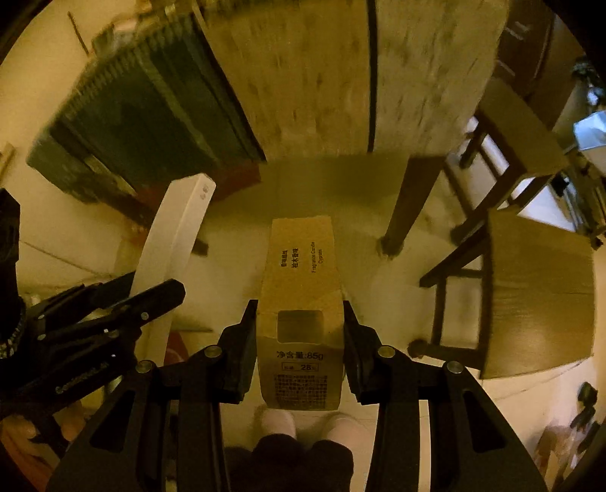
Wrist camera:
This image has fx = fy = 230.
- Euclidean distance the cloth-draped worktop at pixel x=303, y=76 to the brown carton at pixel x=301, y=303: 18.4 cm
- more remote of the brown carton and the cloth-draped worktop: The cloth-draped worktop
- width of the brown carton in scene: 4.0 cm
